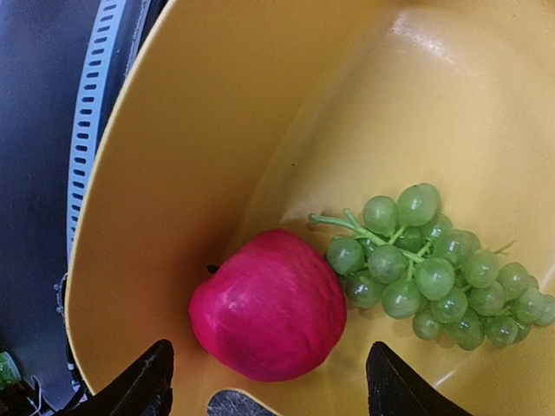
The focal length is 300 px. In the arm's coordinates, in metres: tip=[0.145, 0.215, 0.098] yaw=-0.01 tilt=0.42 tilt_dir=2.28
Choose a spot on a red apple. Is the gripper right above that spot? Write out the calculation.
Red apple: at (270, 303)
Going straight down, the gripper lands at: (283, 334)
Offset right in the picture ≈ -0.005 m
Offset up in the picture ≈ 0.012 m
Picture right, in the arm's axes = (cos(yaw), sin(yaw)) = (cos(-0.01), sin(-0.01)) = (1.000, -0.010)
Picture up, in the arm's axes = (-sin(yaw), cos(yaw)) = (0.010, 1.000)
Move = offset right × picture right + offset up × picture up = -0.005 × (1.000, -0.010) + 0.012 × (0.010, 1.000) = (-0.005, 0.012) m
Target = tip + move = (0.145, 0.215) + (-0.005, 0.012) = (0.140, 0.227) m
Length of the move = √((-0.005)² + 0.012²) = 0.013 m
Lined up (within 0.02 m)? 0.013 < 0.02, so yes
